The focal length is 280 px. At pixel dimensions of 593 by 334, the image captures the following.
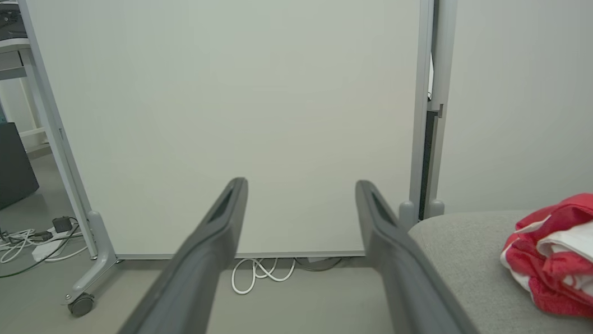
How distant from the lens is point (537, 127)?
0.648m

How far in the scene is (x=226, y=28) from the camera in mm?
649

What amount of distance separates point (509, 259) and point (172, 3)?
0.793 m

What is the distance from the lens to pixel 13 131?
68.37 inches

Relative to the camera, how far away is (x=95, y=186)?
0.838 meters

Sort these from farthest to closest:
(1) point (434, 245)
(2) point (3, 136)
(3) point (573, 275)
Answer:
(2) point (3, 136) > (1) point (434, 245) > (3) point (573, 275)

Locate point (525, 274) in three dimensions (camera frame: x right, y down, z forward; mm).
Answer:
(248, 117, 281)

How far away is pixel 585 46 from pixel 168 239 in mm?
1213

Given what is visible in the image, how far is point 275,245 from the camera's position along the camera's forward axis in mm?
845

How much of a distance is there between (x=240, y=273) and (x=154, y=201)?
0.348m

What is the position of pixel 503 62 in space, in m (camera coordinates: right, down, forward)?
(0.474, -0.240, 0.608)

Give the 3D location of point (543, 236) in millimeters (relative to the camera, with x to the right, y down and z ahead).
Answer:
(258, 72, 271)

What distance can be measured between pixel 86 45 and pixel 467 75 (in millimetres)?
937

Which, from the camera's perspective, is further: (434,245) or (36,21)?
(36,21)

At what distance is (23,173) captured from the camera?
1.808 m

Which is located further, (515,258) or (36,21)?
(36,21)

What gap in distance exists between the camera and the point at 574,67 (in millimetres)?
591

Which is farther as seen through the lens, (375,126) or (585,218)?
(375,126)

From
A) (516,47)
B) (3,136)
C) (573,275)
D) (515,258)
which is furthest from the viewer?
(3,136)

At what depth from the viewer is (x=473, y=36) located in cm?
59.7

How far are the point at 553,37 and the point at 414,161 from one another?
0.404 meters

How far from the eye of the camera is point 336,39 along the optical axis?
2.076 ft

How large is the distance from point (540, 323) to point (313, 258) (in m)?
0.692
